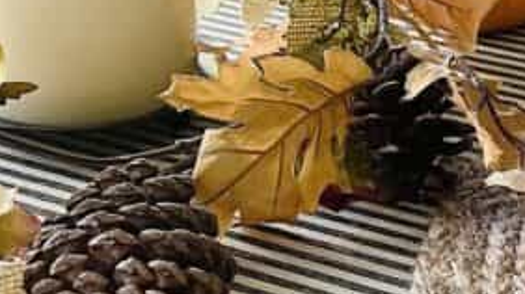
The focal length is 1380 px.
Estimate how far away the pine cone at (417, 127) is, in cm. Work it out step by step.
Endpoints: (401, 49), (401, 202)
Real size ≈ 5.8 cm
Size in pixels = 202 − 49 = 153 px
Depth = focal length × real size / size in pixels = 1380 × 5.8 / 153 = 52.3 cm
